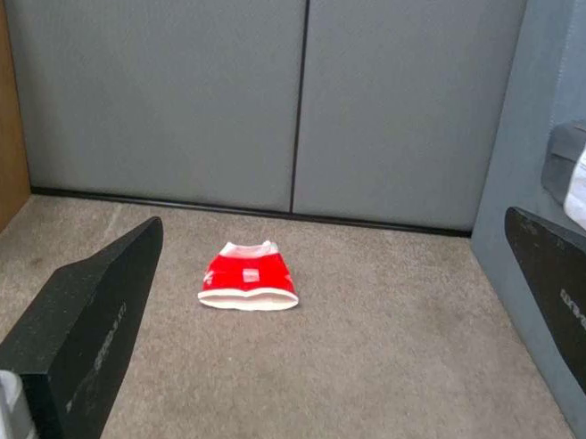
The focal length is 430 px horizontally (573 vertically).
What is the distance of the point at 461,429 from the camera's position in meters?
0.556

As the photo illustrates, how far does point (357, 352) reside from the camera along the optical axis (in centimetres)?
63.9

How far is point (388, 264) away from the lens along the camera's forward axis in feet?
2.666

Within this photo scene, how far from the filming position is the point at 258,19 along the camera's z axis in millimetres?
763

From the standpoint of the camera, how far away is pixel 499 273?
0.776 metres

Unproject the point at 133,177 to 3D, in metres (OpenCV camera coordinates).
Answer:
(-0.321, -0.063, 0.873)

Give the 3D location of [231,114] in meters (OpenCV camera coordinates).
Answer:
(-0.117, -0.150, 0.828)

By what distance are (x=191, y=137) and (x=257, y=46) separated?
186 mm

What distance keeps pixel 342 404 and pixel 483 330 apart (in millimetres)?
288

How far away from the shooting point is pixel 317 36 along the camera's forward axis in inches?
30.43

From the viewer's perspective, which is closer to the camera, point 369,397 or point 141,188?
point 369,397

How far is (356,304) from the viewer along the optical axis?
28.28 inches

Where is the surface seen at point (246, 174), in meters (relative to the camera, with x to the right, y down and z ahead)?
(-0.094, -0.067, 0.873)

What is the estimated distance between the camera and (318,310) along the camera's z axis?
69.6 centimetres

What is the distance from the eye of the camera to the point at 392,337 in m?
0.670

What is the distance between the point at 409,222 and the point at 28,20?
2.534 feet

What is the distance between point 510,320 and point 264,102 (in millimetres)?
524

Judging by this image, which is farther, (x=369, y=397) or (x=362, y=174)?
(x=362, y=174)

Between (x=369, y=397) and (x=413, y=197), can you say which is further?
(x=413, y=197)

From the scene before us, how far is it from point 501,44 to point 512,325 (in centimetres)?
37.6

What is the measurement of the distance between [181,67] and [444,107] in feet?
1.621
